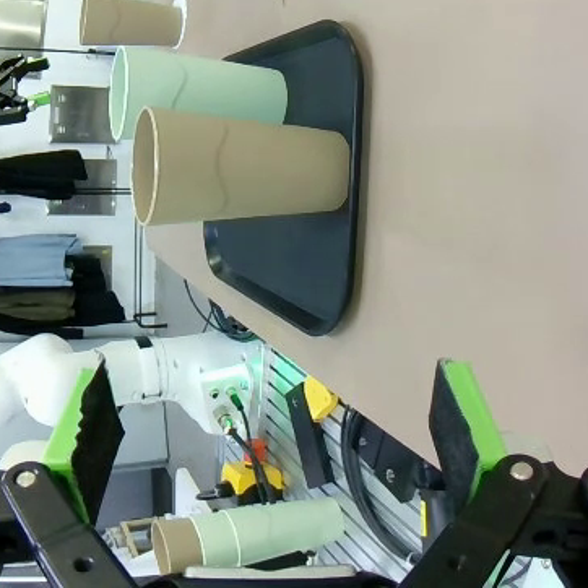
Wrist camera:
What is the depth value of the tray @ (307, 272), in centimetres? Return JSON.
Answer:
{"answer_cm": 51.8}
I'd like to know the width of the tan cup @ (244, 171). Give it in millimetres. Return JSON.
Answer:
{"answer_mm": 70}
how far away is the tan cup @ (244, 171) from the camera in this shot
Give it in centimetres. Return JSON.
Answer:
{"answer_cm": 40.8}
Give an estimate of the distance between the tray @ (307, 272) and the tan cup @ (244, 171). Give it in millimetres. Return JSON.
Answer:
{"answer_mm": 145}
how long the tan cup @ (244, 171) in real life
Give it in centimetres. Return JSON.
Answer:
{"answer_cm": 16.8}
